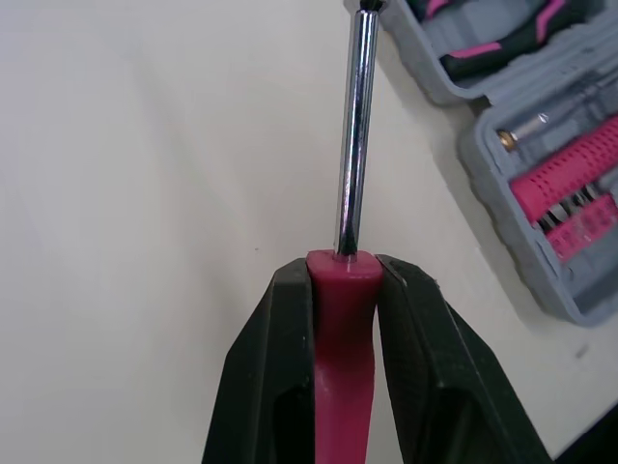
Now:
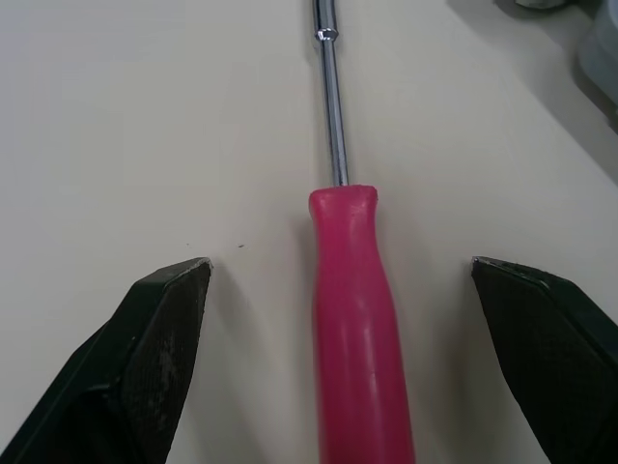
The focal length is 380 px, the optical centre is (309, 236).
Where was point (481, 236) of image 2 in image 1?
[394, 252]
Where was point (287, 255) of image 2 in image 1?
[289, 260]
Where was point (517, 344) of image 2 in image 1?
on the gripper
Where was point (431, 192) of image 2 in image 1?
[370, 225]
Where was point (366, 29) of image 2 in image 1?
[340, 109]
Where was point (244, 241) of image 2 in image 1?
[264, 251]
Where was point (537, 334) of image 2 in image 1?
on the gripper
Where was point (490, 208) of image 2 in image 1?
[400, 236]
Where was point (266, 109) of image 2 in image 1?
[275, 163]
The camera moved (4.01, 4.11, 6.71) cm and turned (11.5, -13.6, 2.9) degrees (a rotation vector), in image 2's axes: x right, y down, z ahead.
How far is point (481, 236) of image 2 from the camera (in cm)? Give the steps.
Same point in image 1: (394, 252)
Lens distortion: small
Corrected for the turn = (394, 252) rotated by (-11.5, 13.6, -2.9) degrees = (503, 328)
Disparity in y = 328 − 236 = 92 px
Pixels from centre = 328 − 236 = 92 px
Depth = (focal length × move down − pixels from centre × move ahead) / disparity = (380 × 4.11 − 92 × 6.71) / 92 = (1561.8 − 617.32) / 92 = 944.48 / 92 = 10.3 cm
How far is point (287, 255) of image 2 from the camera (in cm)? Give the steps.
Same point in image 1: (289, 260)
Lens distortion: small
Corrected for the turn = (289, 260) rotated by (-11.5, 13.6, -2.9) degrees = (385, 339)
Disparity in x = 385 − 287 = 98 px
Pixels from centre = 385 − 309 = 76 px
Depth = (focal length × move right − pixels from centre × move ahead) / disparity = (380 × 4.01 − 76 × 6.71) / 98 = (1523.8 − 509.96) / 98 = 1013.84 / 98 = 10.3 cm
